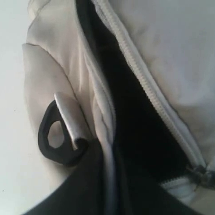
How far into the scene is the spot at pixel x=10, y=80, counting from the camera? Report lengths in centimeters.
Around 44.6 cm.
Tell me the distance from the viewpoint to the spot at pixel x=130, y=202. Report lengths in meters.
Around 0.066 m.
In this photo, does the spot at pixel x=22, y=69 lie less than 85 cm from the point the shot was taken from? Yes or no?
Yes.
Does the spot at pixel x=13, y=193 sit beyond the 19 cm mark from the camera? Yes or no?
Yes.
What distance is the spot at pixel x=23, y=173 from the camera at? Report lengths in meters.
Around 0.392 m.
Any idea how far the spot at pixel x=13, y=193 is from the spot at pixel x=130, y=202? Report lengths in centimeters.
Around 39.2 cm.
